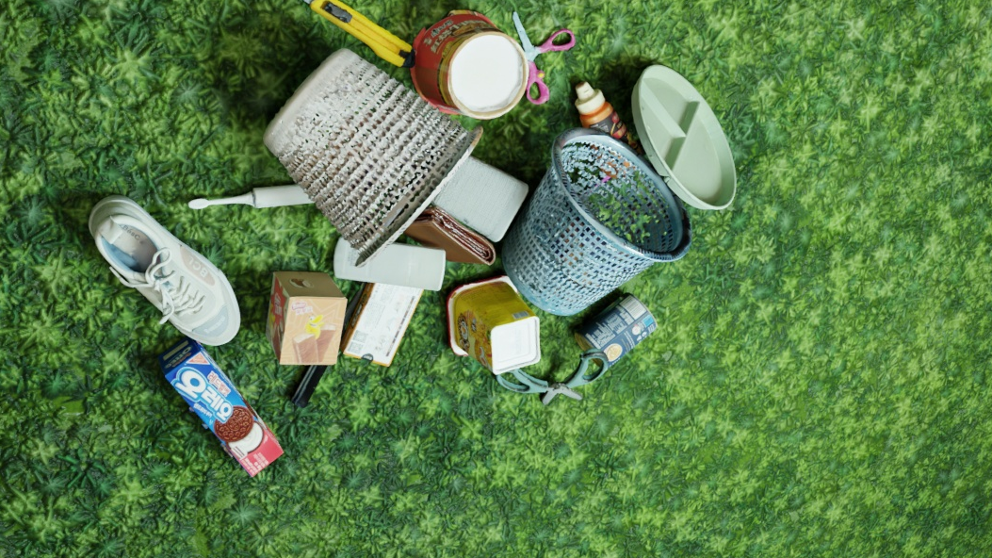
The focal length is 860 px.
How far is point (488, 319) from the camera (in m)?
1.186
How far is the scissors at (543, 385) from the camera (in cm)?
133.3
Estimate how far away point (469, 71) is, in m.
1.049
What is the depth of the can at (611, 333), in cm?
136.7
